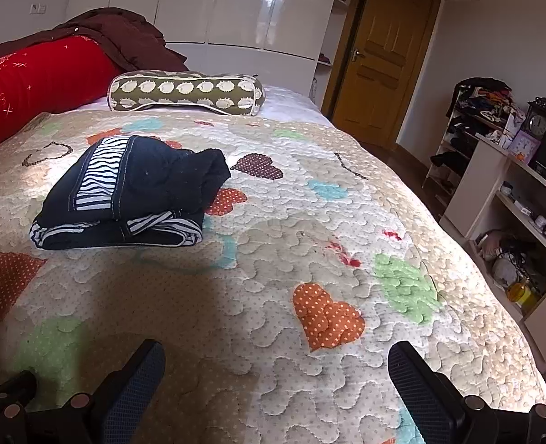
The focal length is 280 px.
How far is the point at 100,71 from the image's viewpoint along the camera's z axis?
67.3 cm

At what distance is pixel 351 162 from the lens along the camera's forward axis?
18.87 inches

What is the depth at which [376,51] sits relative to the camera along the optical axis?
231.3 centimetres

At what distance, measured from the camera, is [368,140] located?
9.632 feet

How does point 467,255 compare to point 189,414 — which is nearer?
point 189,414

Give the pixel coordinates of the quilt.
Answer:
(281, 403)

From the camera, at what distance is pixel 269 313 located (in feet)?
0.620

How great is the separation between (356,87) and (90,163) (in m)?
2.856

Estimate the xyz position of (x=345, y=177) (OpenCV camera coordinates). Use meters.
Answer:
(0.110, -0.070, 0.417)

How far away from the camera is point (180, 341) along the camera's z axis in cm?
15.8

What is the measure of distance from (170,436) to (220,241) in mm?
169

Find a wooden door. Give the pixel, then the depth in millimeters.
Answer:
[381, 53], 2329 millimeters

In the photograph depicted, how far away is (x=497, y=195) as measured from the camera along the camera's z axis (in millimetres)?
1147

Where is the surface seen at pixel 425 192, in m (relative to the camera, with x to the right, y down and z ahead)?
(1.251, -0.281, 2.070)

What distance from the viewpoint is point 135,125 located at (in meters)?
0.486

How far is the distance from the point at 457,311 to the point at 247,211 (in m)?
0.246

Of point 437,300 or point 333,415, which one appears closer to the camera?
point 333,415

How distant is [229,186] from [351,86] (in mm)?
2695

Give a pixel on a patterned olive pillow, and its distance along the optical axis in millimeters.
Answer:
(186,91), 615 millimeters

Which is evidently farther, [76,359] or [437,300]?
[437,300]
